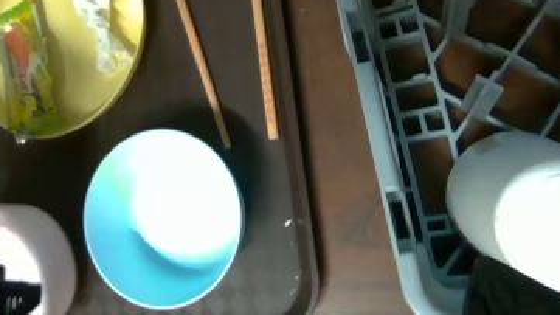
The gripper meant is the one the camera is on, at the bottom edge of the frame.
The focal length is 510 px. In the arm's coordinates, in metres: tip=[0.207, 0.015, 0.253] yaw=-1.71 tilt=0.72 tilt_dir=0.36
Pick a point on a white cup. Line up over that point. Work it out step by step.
White cup: at (549, 213)
Where the gripper would land: (360, 242)
Error right in the image ≈ 0.088 m
Error up in the image ≈ 0.018 m
Image right, in the arm's axes = (cos(yaw), sin(yaw)) = (cos(-1.71), sin(-1.71)) = (-0.139, -0.990)
Image up, in the arm's axes = (-sin(yaw), cos(yaw)) = (0.990, -0.139)
Move = error right × image right + error up × image up = 0.088 × (-0.139, -0.990) + 0.018 × (0.990, -0.139) = (0.006, -0.090) m
Goal = tip + move = (0.207, 0.015) + (0.006, -0.090) = (0.213, -0.075) m
Distance to move = √(0.006² + (-0.090)²) = 0.090 m
Already lined up (within 0.02 m)? 0.090 ≥ 0.02, so no
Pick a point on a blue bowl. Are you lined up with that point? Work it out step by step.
Blue bowl: at (165, 199)
Where the gripper would land: (360, 242)
Error right in the image ≈ -0.140 m
Error up in the image ≈ 0.030 m
Image right, in the arm's axes = (cos(yaw), sin(yaw)) = (cos(-1.71), sin(-1.71)) = (-0.139, -0.990)
Image up, in the arm's axes = (-sin(yaw), cos(yaw)) = (0.990, -0.139)
Move = error right × image right + error up × image up = -0.140 × (-0.139, -0.990) + 0.030 × (0.990, -0.139) = (0.049, 0.134) m
Goal = tip + move = (0.207, 0.015) + (0.049, 0.134) = (0.256, 0.149) m
Distance to move = √(0.049² + 0.134²) = 0.143 m
Lined up (within 0.02 m)? 0.143 ≥ 0.02, so no
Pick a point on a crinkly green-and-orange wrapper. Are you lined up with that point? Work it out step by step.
Crinkly green-and-orange wrapper: at (30, 92)
Where the gripper would land: (360, 242)
Error right in the image ≈ -0.270 m
Error up in the image ≈ 0.123 m
Image right, in the arm's axes = (cos(yaw), sin(yaw)) = (cos(-1.71), sin(-1.71)) = (-0.139, -0.990)
Image up, in the arm's axes = (-sin(yaw), cos(yaw)) = (0.990, -0.139)
Move = error right × image right + error up × image up = -0.270 × (-0.139, -0.990) + 0.123 × (0.990, -0.139) = (0.159, 0.250) m
Goal = tip + move = (0.207, 0.015) + (0.159, 0.250) = (0.366, 0.265) m
Distance to move = √(0.159² + 0.250²) = 0.296 m
Lined up (within 0.02 m)? 0.296 ≥ 0.02, so no
